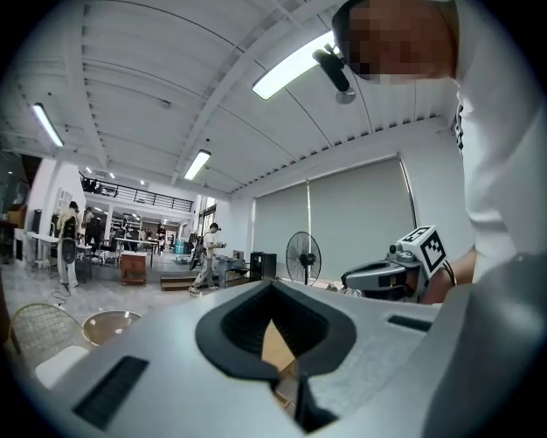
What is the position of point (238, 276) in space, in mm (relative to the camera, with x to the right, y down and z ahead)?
(-825, 1395, 2946)

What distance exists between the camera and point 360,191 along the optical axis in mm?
1981

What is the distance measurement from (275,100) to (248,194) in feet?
9.162

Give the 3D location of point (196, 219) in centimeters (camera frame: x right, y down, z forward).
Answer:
(-342.9, 1.3, 528.5)

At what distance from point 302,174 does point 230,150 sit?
1.551 m

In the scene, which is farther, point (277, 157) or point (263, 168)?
point (263, 168)

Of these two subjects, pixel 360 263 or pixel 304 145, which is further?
pixel 304 145

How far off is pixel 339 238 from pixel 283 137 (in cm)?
196.5

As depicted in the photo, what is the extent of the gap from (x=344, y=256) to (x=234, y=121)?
9.041 ft

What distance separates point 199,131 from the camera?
4.957 feet

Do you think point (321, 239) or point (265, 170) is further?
point (265, 170)

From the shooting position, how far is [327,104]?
50.04 inches

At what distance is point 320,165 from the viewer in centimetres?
236.2

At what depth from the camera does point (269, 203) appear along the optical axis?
3.473m

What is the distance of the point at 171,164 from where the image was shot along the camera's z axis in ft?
8.167

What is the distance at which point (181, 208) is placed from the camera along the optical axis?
517.9 cm

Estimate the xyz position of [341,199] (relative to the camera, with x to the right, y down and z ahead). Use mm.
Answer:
(1231, -345, 2209)

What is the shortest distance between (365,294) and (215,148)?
9.005ft

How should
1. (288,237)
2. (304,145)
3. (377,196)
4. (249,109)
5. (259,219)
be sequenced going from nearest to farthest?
1. (249,109)
2. (377,196)
3. (304,145)
4. (288,237)
5. (259,219)

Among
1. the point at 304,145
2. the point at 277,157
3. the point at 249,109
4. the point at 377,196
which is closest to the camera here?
the point at 249,109

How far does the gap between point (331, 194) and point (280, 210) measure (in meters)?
1.286

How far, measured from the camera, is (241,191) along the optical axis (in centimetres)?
397.8

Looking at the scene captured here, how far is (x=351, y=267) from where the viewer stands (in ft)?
6.280
